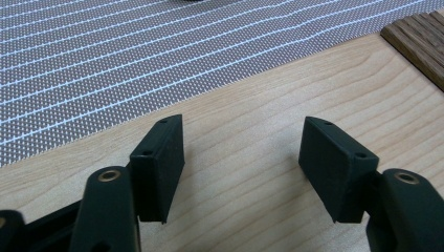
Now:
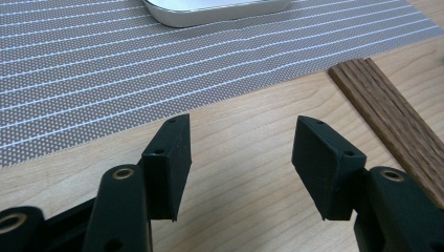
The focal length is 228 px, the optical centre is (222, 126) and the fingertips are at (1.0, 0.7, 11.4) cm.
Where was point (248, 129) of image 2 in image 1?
[288, 106]
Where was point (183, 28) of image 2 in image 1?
[202, 1]
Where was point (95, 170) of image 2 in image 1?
[110, 162]
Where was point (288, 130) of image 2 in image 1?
[337, 105]
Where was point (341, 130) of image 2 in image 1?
[407, 102]
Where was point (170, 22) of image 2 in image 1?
out of view
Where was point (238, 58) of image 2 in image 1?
[267, 26]
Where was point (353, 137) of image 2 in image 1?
[424, 108]
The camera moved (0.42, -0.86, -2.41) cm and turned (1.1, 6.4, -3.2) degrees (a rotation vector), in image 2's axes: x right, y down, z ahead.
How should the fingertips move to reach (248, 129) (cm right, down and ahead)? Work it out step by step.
Same point in image 1: (288, 106)
Lens distortion: small
Corrected for the turn = (288, 106) rotated by (-1.1, -6.4, 3.2) degrees = (262, 114)
Parallax in y = 114 − 129 = -15 px
Pixels from centre = 114 − 126 = -12 px
Depth = (focal length × move down − pixels from centre × move ahead) / parallax = (228 × (-0.86) − (-12) × (-2.41)) / (-15) = (-196.08 − 28.92) / (-15) = -225 / (-15) = 15.0 cm
Right of the camera = (x − centre x) × depth / focal length = (248 − 222) × 15.0 / 228 = 1.7 cm
Down from the camera = (y − centre y) × depth / focal length = (129 − 126) × 15.0 / 228 = 0.2 cm
Offset = (right, down, depth) − fingertips = (1.7, 0.2, 15.0) − (1.0, 0.7, 11.4) = (0.7, -0.5, 3.6) cm
Would closing now pinch that exact spot? no
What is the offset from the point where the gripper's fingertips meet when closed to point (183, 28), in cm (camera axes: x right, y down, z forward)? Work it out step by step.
Same point in image 1: (202, 1)
Lens distortion: small
Corrected for the turn = (202, 1) rotated by (-1.1, -6.4, 3.2) degrees = (183, 3)
Parallax in y = 3 − 28 = -25 px
Pixels from centre = 3 − 126 = -123 px
Depth = (focal length × move down − pixels from centre × move ahead) / parallax = (228 × (-0.86) − (-123) × (-2.41)) / (-25) = (-196.08 − 296.43) / (-25) = -492.51 / (-25) = 19.7 cm
Right of the camera = (x − centre x) × depth / focal length = (183 − 222) × 19.7 / 228 = -3.4 cm
Down from the camera = (y − centre y) × depth / focal length = (28 − 126) × 19.7 / 228 = -8.5 cm
Offset = (right, down, depth) − fingertips = (-3.4, -8.5, 19.7) − (1.0, 0.7, 11.4) = (-4.4, -9.2, 8.3) cm
Would closing now pinch that exact spot? no
